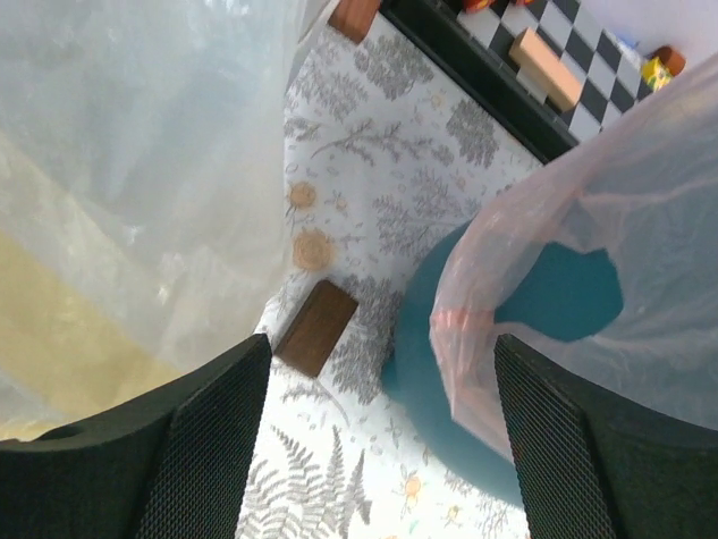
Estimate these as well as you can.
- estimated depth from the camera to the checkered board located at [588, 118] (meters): 0.460
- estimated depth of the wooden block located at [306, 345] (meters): 0.310
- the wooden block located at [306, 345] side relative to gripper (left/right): left
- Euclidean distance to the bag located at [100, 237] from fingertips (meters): 0.082
